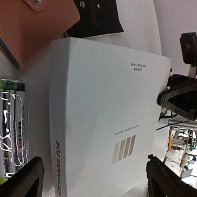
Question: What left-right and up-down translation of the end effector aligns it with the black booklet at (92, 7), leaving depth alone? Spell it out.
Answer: Left by one centimetre, up by eleven centimetres.

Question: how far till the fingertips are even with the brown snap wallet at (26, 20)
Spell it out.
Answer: Eight centimetres.

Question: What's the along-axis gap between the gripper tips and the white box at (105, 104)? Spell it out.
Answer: Six centimetres.

